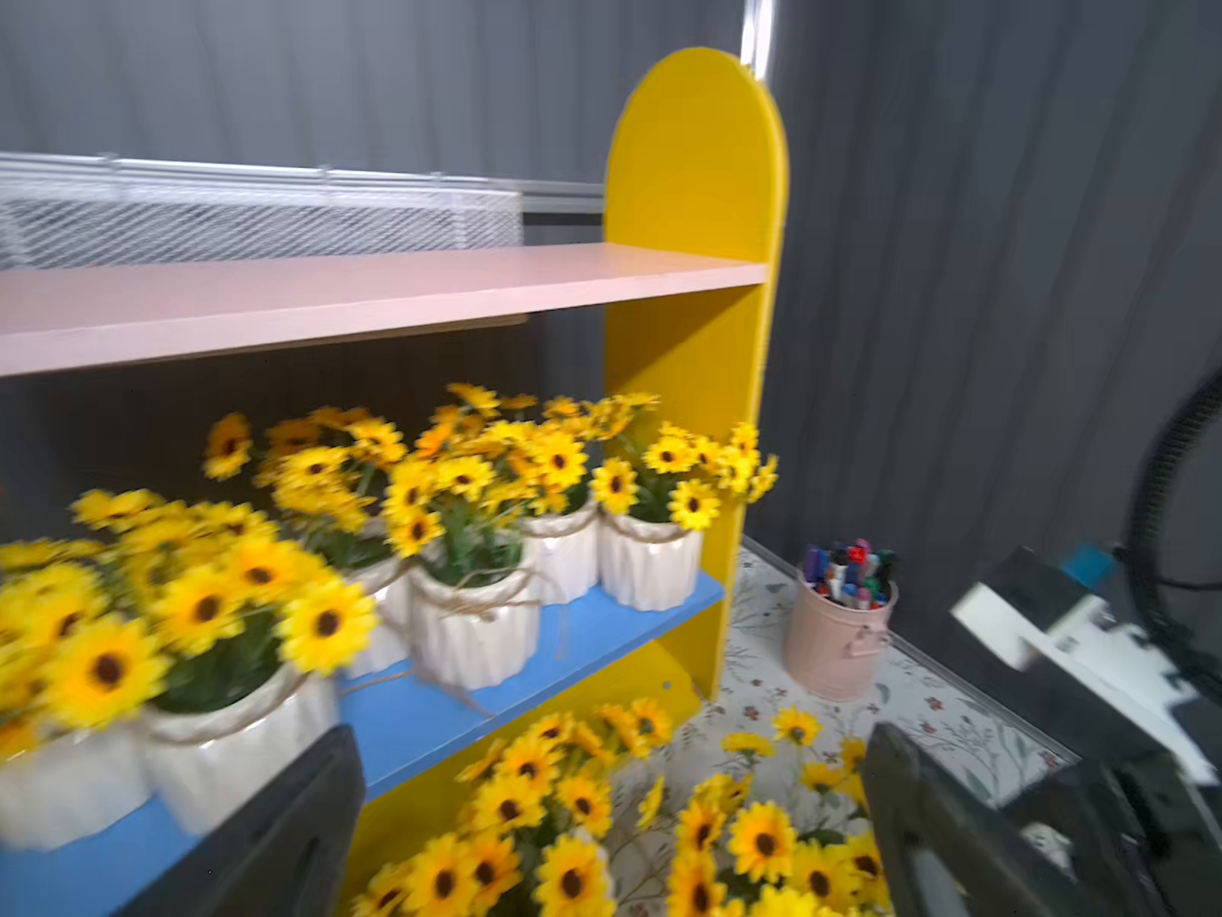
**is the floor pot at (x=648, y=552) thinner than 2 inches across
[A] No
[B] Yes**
A

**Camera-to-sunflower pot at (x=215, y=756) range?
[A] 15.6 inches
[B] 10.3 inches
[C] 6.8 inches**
B

